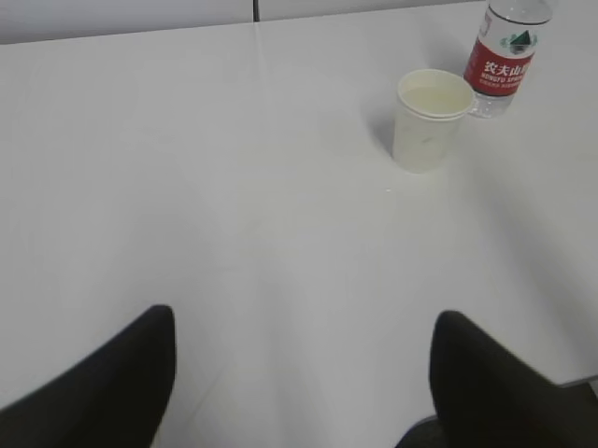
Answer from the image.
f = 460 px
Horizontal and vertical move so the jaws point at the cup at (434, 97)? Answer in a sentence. In its own frame, the gripper should go toward the cup at (434, 97) by 12.5 centimetres to the right and 1.4 centimetres up.
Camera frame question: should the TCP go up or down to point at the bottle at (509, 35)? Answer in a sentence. To point straight at the bottle at (509, 35), the robot's hand shifts in its camera picture up.
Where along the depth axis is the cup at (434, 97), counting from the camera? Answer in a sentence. The estimated depth of the cup at (434, 97) from the camera is 44.0 centimetres.
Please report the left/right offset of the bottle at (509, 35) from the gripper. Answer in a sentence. Relative to the jaws, the side-to-side position of the bottle at (509, 35) is 20.5 centimetres to the right.
